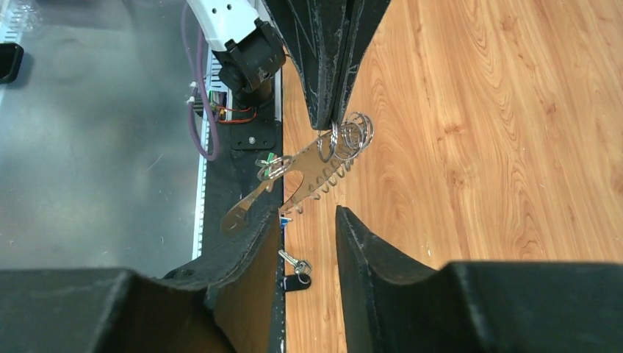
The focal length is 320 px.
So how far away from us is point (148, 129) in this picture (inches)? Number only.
20.1
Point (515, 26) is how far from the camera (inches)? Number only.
23.4
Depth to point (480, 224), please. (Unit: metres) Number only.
0.474
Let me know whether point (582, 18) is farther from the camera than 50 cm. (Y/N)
Y
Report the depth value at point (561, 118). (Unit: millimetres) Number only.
535
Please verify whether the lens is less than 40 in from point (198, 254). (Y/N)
Y
